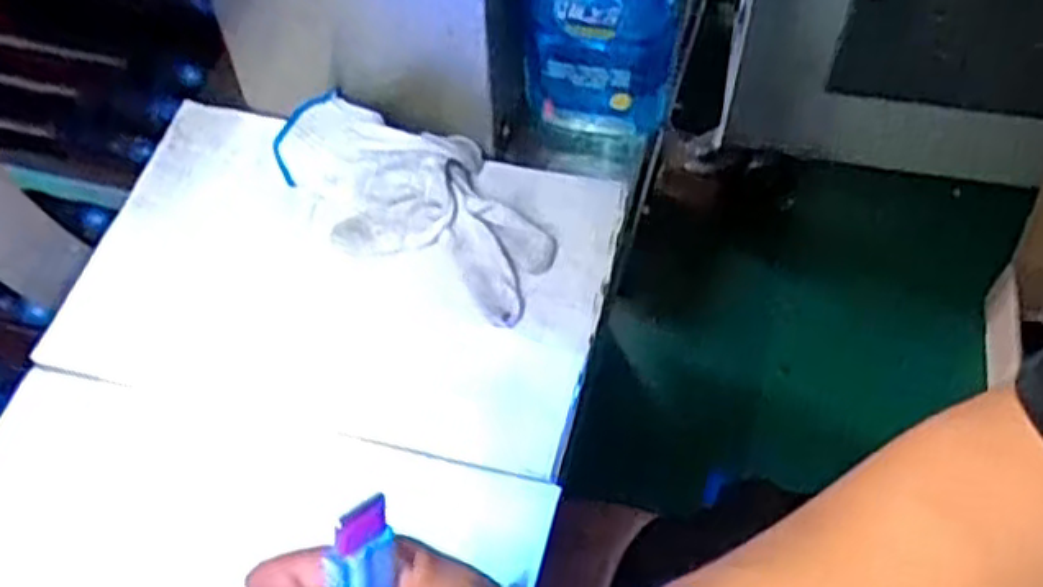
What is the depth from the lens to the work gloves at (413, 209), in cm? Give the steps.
Edges: (277, 134), (551, 268)
Real size across the line of sight ≈ 17.7 cm
Size in pixels = √((551 − 277)² + (268 − 134)²) = 305 px
Focal length ≈ 980 px
Distance from the camera = focal length × real size / size in pixels = 980 × 17.7 / 305 = 56.9 cm
